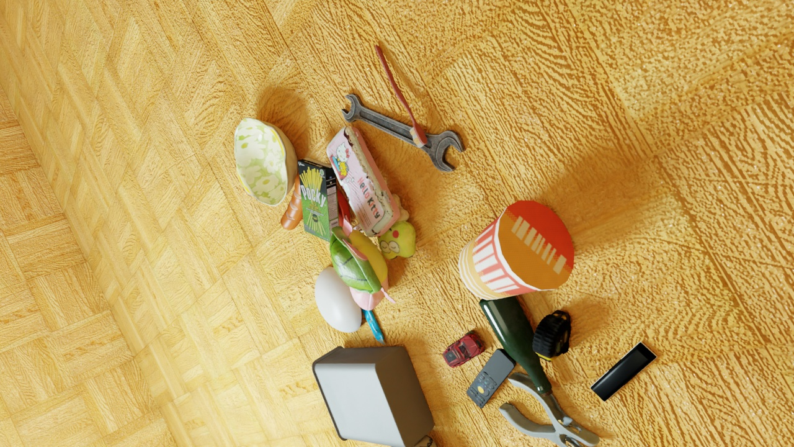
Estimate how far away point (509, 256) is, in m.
0.74
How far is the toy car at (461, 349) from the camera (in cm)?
98.7
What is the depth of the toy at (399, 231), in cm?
100.1
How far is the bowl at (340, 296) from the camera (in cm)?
120.5
